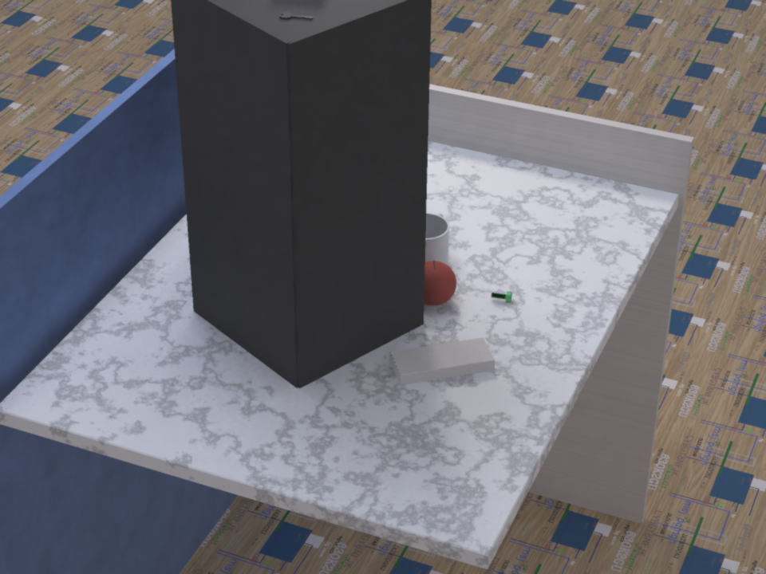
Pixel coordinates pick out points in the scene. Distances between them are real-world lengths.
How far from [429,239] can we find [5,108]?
2.67 m

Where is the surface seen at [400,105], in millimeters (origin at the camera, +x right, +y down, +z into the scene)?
(26, -277, 2512)

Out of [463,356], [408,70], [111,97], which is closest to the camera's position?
[408,70]

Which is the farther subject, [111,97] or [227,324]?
[111,97]

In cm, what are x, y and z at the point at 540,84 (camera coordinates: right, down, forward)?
(51.0, -65.7, 532.9)

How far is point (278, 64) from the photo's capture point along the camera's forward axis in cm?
233.5

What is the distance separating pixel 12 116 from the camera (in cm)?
512.8

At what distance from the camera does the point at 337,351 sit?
8.765 feet

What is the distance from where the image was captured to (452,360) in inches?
105.38

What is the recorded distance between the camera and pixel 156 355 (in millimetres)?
2718

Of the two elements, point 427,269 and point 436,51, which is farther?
point 436,51

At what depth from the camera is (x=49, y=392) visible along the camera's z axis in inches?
103.80

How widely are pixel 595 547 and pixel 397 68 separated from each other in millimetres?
1477

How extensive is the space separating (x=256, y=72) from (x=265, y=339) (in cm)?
48.5

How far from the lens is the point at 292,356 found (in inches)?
103.20

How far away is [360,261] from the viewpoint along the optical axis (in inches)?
102.80

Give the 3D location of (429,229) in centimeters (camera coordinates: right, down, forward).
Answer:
(8.4, -10.2, 295.7)

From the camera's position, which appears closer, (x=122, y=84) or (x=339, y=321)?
(x=339, y=321)

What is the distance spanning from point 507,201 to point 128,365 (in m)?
0.83

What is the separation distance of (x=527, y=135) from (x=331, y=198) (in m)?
0.81

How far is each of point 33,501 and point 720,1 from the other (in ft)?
12.41

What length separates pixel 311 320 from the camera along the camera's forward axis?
2594 mm

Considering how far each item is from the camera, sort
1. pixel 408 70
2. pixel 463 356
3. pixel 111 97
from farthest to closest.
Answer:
pixel 111 97 → pixel 463 356 → pixel 408 70
